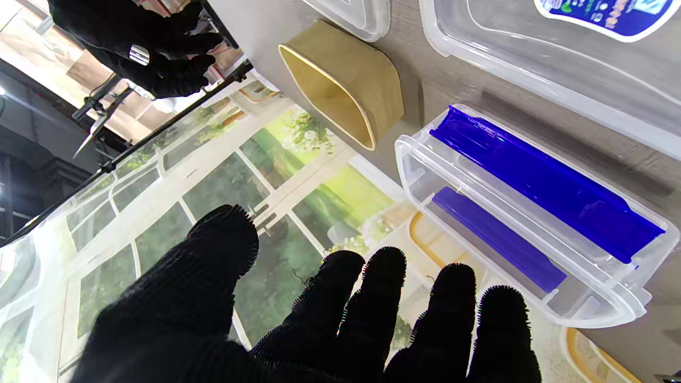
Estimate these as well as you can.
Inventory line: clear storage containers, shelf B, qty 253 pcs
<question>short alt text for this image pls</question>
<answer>Black-gloved fingers near plastic containers</answer>
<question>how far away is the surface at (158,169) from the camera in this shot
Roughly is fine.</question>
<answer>Around 93 cm.</answer>
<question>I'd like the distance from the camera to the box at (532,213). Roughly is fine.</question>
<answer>Around 18 cm.</answer>
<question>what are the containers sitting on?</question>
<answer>They're on a greyish surface, partly next to a glossy sheet printed with a window and garden scene.</answer>
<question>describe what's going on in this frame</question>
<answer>A black-gloved hand, or gripper fingers that look like one, reaches in from the bottom toward some containers. There's a clear plastic container with blue strips, a tan open container and other clear plastic pieces on the right. A glossy printed picture of white-framed windows and greenery fills much of the left, with another dark gloved hand at the top left.</answer>
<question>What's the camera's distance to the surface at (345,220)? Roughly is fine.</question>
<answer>Around 60 cm.</answer>
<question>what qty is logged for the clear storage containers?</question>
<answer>253 pcs</answer>
